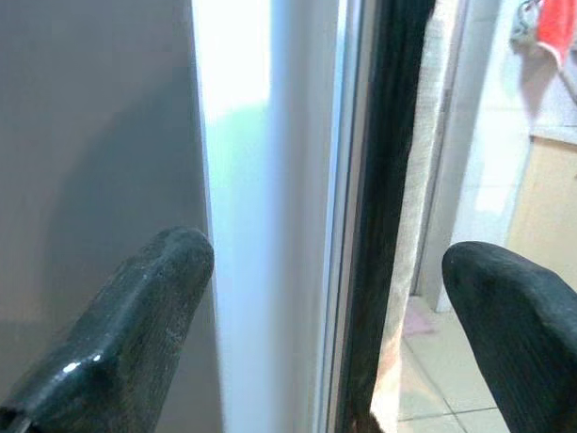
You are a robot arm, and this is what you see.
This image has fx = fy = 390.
1. Distance of the spot near [392, 180] relative to the surface at [302, 180]? Use centimeters.
3 cm
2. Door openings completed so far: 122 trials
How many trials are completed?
122 trials
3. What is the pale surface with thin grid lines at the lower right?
It is a tiled floor.
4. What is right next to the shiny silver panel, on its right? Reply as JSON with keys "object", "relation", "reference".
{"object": "dark vertical strip", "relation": "right of", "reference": "shiny silver panel"}
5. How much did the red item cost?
Can't tell from the photo.
